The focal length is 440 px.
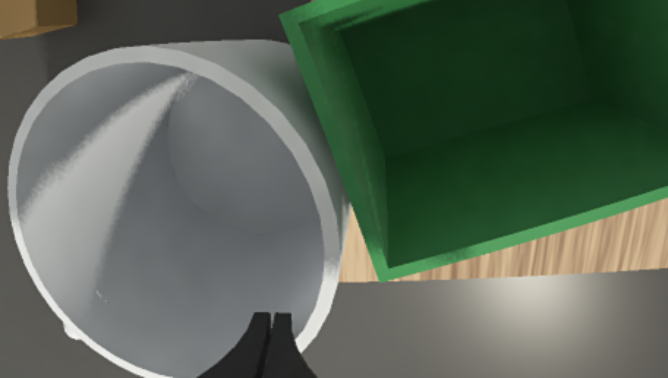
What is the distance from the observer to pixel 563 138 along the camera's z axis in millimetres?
124

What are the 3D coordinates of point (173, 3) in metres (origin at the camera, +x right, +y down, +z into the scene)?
(-0.063, -0.076, 0.161)

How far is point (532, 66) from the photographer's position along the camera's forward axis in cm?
15.2

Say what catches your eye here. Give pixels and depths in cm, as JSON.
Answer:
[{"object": "bin", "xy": [525, 88], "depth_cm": 15.5}, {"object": "mug", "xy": [179, 201], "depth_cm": 17.4}]

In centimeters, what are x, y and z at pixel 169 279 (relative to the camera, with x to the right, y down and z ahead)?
(-5.5, 2.9, 13.8)

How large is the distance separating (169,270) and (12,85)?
0.137m

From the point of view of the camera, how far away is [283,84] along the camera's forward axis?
0.092m

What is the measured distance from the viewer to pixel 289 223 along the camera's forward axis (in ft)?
0.596

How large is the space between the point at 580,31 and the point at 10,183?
18.5cm

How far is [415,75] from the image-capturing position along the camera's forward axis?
0.158 m

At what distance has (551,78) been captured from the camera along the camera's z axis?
6.00 inches

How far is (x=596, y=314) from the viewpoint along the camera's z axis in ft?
0.611

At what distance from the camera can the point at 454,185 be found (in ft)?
0.391

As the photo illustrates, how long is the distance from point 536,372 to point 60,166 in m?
0.228
